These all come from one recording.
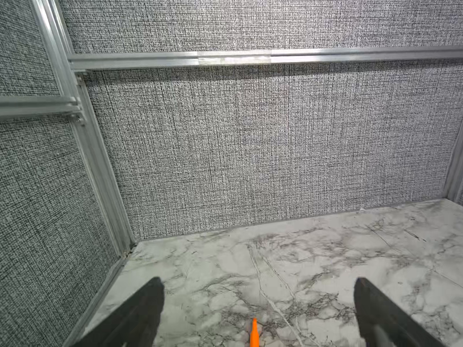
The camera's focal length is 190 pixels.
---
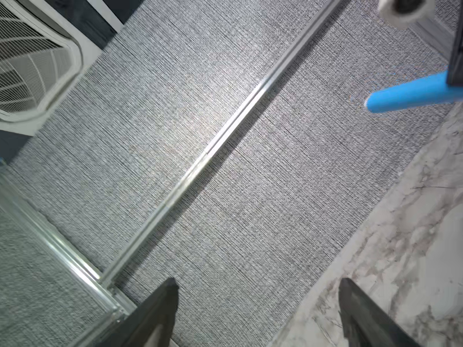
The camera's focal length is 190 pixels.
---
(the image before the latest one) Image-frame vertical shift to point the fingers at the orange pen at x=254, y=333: down
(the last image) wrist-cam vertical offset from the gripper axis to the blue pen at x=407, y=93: 0.077 m up
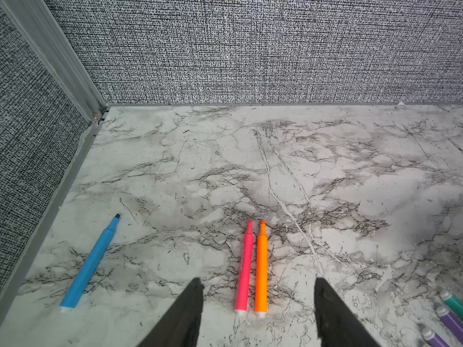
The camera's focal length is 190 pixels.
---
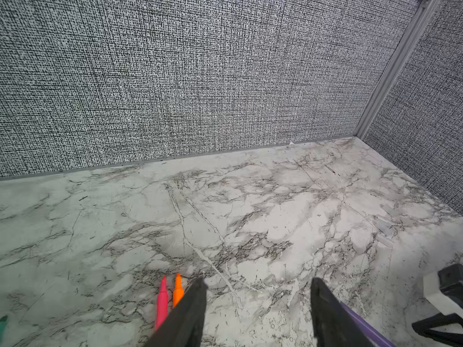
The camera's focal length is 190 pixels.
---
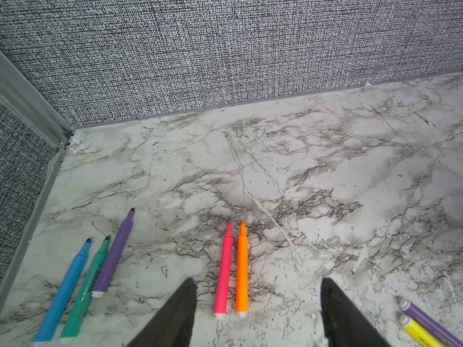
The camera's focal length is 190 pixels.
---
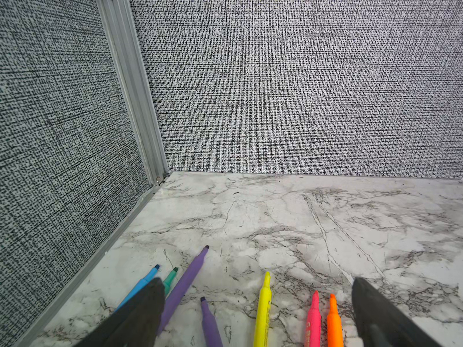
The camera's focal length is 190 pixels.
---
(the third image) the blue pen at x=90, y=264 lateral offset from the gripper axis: 0.224 m left
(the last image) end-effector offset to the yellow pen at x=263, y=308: 0.009 m right, 0.139 m down, 0.072 m forward
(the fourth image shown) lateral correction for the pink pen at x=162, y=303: left
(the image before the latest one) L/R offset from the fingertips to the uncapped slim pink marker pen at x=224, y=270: 0.044 m left
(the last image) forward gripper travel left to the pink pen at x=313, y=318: 0.064 m
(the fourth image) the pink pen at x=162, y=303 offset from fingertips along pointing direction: 0.107 m
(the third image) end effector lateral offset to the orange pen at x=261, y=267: 0.007 m right
